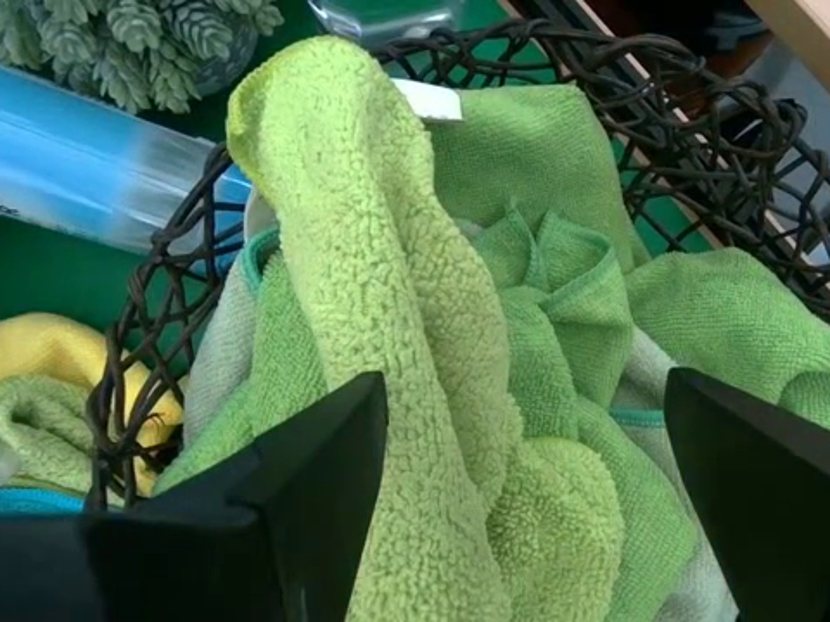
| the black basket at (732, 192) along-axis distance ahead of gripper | 0.178m. |
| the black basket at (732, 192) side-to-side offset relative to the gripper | Right 0.116m. |
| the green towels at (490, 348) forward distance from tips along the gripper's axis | 0.036m. |
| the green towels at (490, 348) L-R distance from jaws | Left 0.005m. |
